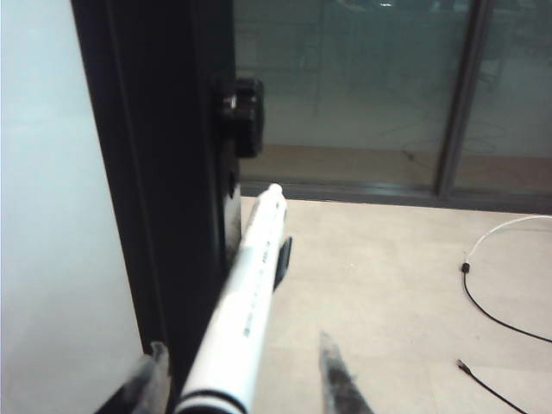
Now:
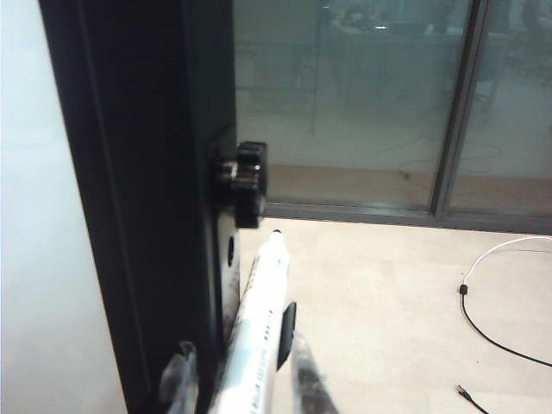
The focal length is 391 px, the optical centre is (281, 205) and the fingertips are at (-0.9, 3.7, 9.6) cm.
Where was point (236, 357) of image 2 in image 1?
[237, 273]
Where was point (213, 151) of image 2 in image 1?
[214, 82]
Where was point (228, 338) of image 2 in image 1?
[230, 263]
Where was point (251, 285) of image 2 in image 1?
[251, 223]
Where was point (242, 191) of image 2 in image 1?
[241, 121]
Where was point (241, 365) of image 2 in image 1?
[241, 277]
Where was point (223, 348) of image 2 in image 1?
[226, 271]
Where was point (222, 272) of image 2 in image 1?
[225, 205]
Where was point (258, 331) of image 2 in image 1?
[256, 255]
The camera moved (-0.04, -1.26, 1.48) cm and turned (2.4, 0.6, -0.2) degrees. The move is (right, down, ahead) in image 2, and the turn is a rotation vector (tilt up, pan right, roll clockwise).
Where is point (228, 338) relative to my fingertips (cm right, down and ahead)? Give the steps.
Match in image 1: (230, 263)
Lens distortion: small
Without the rotation = (230, 263) rotated by (-2.4, -0.6, 0.2) degrees = (225, 280)
Parallax in y = 280 − 338 = -58 px
Pixels from centre = 280 − 205 = 75 px
Depth = (focal length × move down − pixels from centre × move ahead) / parallax = (391 × (-1.26) − 75 × 1.48) / (-58) = (-492.66 − 111) / (-58) = -603.66 / (-58) = 10.4 cm
Right of the camera = (x − centre x) × depth / focal length = (228 − 281) × 10.4 / 391 = -1.4 cm
Down from the camera = (y − centre y) × depth / focal length = (338 − 205) × 10.4 / 391 = 3.5 cm
From the fingertips = (right, down, depth) − fingertips = (-1.4, 3.5, 10.4) − (-0.9, 3.7, 9.6) = (-0.5, -0.2, 0.8) cm
Is that point where the fingertips would close? maybe
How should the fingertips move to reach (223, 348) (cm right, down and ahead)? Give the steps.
Match in image 1: (226, 271)
Lens distortion: small
Without the rotation = (226, 271) rotated by (-2.4, -0.6, 0.2) degrees = (221, 288)
Parallax in y = 288 − 348 = -60 px
Pixels from centre = 288 − 205 = 83 px
Depth = (focal length × move down − pixels from centre × move ahead) / parallax = (391 × (-1.26) − 83 × 1.48) / (-60) = (-492.66 − 122.84) / (-60) = -615.5 / (-60) = 10.3 cm
Right of the camera = (x − centre x) × depth / focal length = (223 − 281) × 10.3 / 391 = -1.5 cm
Down from the camera = (y − centre y) × depth / focal length = (348 − 205) × 10.3 / 391 = 3.8 cm
From the fingertips = (right, down, depth) − fingertips = (-1.5, 3.8, 10.3) − (-0.9, 3.7, 9.6) = (-0.6, 0.1, 0.7) cm
Is that point where the fingertips would close? maybe
